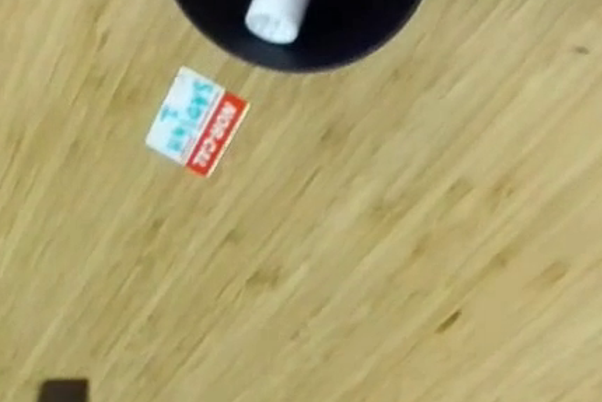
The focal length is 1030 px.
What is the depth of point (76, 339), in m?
0.631
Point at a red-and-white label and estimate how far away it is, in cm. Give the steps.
Pixel: (191, 133)
Edges: (163, 104), (229, 141)
Size in the image = sqrt((229 - 163)^2 + (141 - 104)^2) = 76 px
Actual size: about 3.7 cm
Depth = focal length * actual size / size in the image = 1030 * 3.7 / 76 = 50.1 cm
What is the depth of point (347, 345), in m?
0.568
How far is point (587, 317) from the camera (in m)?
0.512
